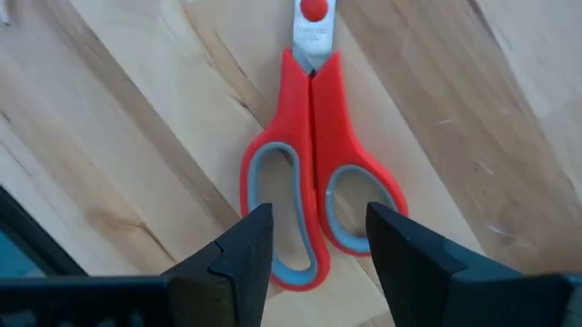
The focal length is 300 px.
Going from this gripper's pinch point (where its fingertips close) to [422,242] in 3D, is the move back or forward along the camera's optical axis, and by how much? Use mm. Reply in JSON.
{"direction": "back", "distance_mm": 36}

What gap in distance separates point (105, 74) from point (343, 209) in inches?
4.95

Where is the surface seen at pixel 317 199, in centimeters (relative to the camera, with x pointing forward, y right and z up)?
(13.2, 0.9, -1.6)

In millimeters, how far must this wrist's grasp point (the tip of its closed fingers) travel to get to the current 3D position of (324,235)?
38

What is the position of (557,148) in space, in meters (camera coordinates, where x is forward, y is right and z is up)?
(0.123, 0.110, 0.007)

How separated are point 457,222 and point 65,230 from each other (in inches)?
7.96

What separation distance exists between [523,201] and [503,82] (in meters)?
0.05

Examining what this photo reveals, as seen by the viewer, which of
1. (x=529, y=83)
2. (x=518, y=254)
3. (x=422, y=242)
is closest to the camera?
(x=422, y=242)

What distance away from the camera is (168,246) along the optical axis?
0.16 metres

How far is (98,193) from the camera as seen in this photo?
15.0 cm

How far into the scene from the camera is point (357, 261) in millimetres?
148

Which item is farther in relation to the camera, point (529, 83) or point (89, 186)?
point (89, 186)

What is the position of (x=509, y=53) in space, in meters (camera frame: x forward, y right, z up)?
(0.115, 0.084, 0.044)

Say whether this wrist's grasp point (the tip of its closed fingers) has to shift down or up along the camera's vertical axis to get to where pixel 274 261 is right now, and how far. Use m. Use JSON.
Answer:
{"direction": "down", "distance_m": 0.029}

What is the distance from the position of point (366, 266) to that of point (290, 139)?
0.08 meters

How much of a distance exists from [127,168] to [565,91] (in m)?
0.20

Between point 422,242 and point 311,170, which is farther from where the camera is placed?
point 311,170

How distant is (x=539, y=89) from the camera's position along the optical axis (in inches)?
4.63

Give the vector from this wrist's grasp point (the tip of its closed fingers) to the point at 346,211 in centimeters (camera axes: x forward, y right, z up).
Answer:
(3.2, 1.3, -0.4)

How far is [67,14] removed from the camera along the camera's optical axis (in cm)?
12.6

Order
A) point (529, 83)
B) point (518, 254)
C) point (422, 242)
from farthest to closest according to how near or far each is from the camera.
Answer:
point (518, 254)
point (529, 83)
point (422, 242)

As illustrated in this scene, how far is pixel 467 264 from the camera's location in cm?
6.2

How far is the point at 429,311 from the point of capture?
66 mm

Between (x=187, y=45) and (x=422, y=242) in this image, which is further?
(x=187, y=45)

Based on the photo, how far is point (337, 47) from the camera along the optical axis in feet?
0.39

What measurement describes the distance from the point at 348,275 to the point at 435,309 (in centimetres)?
9.1

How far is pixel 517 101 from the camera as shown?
120mm
